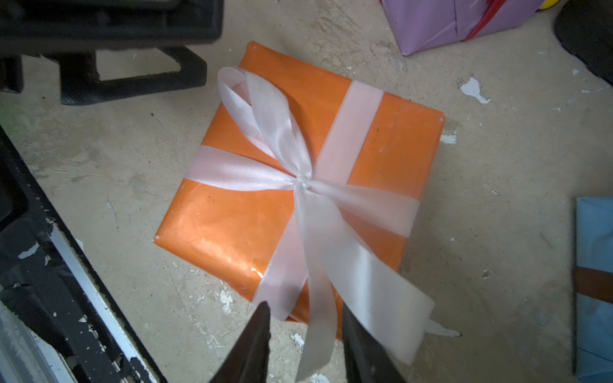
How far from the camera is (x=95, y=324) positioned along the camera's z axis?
0.18 meters

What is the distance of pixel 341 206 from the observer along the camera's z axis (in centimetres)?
11.6

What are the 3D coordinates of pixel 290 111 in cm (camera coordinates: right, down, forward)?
(-0.8, -4.1, 12.0)

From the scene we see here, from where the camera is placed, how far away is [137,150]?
21.2 cm

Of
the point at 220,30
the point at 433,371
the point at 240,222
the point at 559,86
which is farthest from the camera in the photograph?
the point at 559,86

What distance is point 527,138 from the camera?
0.692 ft

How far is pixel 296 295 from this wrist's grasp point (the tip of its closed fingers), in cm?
1.7

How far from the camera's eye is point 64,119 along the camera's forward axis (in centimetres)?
21.9

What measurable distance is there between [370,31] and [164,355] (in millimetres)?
351

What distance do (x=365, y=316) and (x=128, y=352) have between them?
21.4 centimetres

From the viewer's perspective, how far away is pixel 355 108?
5.09 inches

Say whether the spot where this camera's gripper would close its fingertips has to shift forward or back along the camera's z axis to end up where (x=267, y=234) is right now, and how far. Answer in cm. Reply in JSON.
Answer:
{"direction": "forward", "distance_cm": 2.1}

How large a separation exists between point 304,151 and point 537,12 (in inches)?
12.92

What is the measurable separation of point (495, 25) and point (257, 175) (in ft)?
0.93

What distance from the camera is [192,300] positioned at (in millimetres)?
186

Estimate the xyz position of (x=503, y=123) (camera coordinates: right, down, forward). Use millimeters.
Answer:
(198, -62, 214)

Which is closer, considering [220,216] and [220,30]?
[220,30]

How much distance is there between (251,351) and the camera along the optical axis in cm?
6.6

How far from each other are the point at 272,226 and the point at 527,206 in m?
0.24

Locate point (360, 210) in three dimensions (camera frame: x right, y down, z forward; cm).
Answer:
(3.0, 1.0, 11.6)

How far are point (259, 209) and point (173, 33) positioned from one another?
3.05 inches

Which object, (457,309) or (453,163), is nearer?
(457,309)

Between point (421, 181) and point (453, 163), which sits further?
point (453, 163)

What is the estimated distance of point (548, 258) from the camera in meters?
0.19

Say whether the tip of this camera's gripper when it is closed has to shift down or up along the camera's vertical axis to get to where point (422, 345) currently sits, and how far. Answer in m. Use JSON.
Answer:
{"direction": "down", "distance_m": 0.069}

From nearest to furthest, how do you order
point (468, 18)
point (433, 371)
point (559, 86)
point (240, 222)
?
point (240, 222)
point (433, 371)
point (468, 18)
point (559, 86)

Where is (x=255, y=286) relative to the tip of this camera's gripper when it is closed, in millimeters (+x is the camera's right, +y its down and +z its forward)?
(-27, -4, 17)
